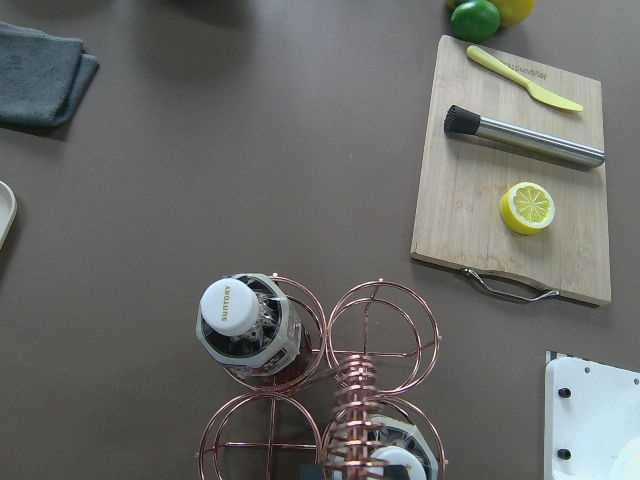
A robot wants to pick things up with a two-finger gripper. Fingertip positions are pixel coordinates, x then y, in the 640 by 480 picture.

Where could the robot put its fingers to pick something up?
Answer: [[500, 185], [545, 238]]

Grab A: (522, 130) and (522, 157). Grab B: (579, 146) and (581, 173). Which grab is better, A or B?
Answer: A

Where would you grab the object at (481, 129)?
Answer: [[530, 126], [533, 165]]

